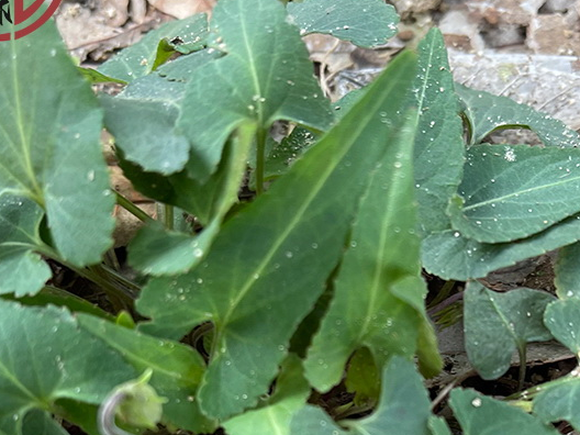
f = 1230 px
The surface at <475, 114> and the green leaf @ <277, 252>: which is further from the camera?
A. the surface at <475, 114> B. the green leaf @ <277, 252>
A. the surface at <475, 114>

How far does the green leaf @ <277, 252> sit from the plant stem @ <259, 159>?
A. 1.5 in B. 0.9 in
A. 1.5 in

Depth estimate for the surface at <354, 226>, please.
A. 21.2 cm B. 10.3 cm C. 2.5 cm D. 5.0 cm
A. 21.2 cm

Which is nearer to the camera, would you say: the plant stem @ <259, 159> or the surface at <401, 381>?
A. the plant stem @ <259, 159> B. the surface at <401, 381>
B. the surface at <401, 381>

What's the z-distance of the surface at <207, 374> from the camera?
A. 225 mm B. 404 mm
A. 225 mm

